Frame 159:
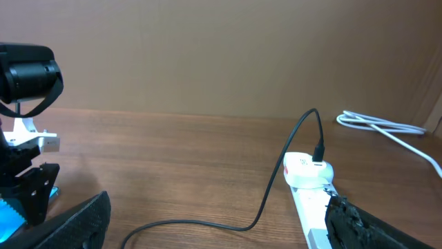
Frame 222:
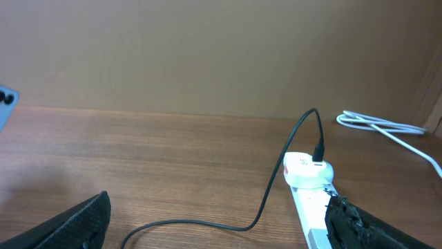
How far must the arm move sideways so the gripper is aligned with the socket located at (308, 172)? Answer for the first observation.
Measured left/right from the fingertips, the socket located at (308, 172) sits 13 centimeters right.
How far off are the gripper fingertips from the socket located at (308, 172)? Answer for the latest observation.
The socket located at (308, 172) is located 27 centimeters from the end effector's fingertips.
